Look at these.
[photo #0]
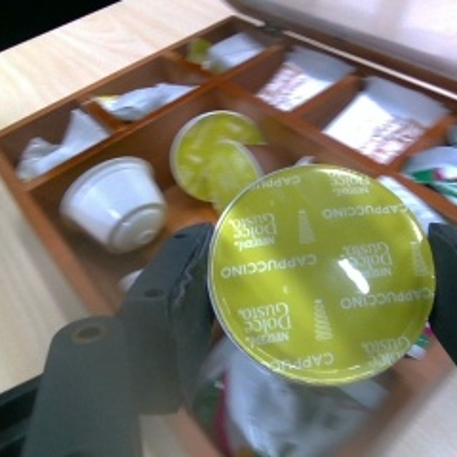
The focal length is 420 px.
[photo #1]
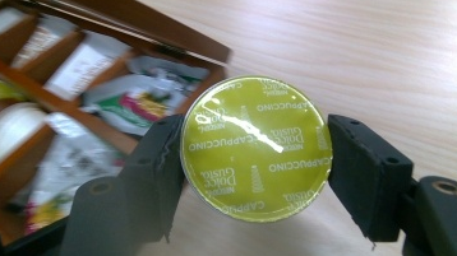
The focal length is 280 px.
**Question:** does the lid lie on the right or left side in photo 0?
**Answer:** right

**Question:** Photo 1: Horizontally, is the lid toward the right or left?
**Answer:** left

